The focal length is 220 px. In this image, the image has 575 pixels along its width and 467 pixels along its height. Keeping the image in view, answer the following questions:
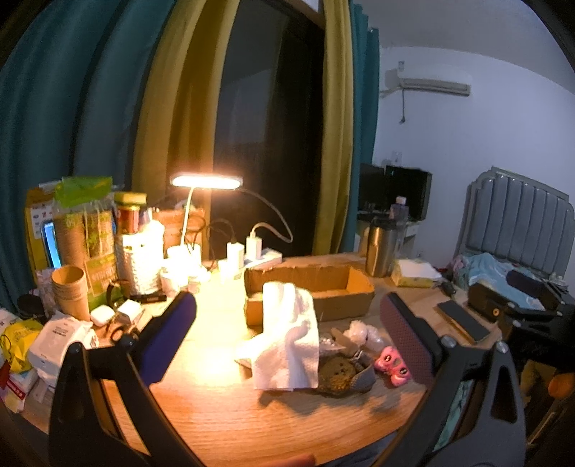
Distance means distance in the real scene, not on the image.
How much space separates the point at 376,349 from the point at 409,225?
63.39 inches

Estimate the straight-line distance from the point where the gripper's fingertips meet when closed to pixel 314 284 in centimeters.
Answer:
40.2

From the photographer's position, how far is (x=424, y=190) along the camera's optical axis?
64.15 inches

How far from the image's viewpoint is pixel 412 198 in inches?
67.80

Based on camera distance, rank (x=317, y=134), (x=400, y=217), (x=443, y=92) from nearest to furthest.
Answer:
(x=400, y=217)
(x=317, y=134)
(x=443, y=92)

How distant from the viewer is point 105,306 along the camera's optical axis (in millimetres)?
308

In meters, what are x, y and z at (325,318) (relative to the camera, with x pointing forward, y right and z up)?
(0.413, 0.080, -0.173)

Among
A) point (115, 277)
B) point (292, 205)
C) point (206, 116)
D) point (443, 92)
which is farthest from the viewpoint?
point (443, 92)

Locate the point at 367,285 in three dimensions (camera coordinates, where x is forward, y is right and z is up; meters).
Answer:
(0.448, 0.177, -0.115)

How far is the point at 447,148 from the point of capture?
1.624 m

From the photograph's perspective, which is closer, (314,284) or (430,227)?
(314,284)

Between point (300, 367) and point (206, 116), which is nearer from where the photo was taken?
point (300, 367)

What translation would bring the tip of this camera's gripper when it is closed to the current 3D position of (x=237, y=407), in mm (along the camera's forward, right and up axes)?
(84, -63, -193)

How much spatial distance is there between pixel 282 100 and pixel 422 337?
1.451m

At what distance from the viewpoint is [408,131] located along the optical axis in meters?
1.856

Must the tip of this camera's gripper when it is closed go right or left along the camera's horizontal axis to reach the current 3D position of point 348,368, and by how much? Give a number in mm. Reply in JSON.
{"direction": "right", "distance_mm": 90}

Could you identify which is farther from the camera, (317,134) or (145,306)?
(317,134)

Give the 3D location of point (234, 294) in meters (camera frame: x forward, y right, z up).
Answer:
(0.488, -0.120, -0.144)

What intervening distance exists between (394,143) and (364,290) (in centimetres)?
209.3

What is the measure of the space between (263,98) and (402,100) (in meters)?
1.663

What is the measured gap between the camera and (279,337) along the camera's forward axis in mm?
283

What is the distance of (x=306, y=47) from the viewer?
1141 millimetres

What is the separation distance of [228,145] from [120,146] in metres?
0.631

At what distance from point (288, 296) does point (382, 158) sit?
7.229 ft

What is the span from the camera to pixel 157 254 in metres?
0.432

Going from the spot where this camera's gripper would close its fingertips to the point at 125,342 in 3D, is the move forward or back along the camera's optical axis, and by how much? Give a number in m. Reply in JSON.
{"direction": "back", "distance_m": 0.069}

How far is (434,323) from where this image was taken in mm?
384
